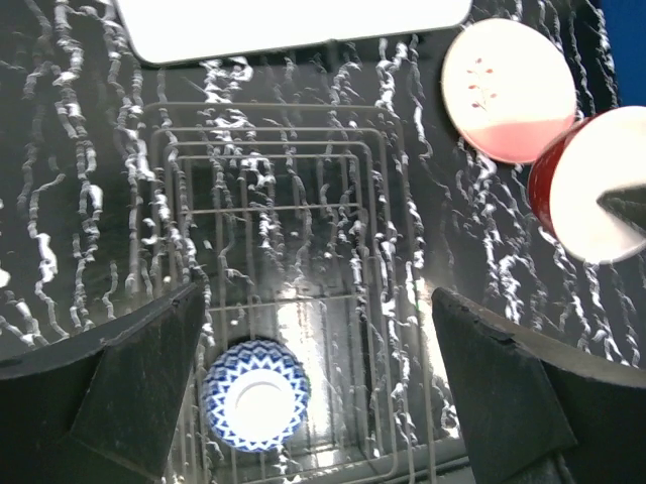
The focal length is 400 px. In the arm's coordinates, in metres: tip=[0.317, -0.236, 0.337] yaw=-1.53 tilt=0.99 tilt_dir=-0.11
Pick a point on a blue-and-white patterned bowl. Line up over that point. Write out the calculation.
Blue-and-white patterned bowl: at (256, 387)
Spot straight below the gripper: (259, 291)
Error right in the picture ≈ -0.005 m
Error up in the picture ≈ -0.093 m
Picture right, in the arm's axes = (cos(yaw), sin(yaw)) = (cos(-1.53), sin(-1.53)) = (0.041, -0.999)
Picture up, in the arm's axes = (-sin(yaw), cos(yaw)) = (0.999, 0.041)
Move = error right × picture right + error up × picture up = -0.005 × (0.041, -0.999) + (-0.093) × (0.999, 0.041) = (-0.093, 0.001) m
New position = tip + move = (0.317, -0.236) + (-0.093, 0.001) = (0.224, -0.235) m
Distance to move = √((-0.093)² + 0.001²) = 0.093 m
Already lined up (within 0.02 m)? 0.093 ≥ 0.02, so no
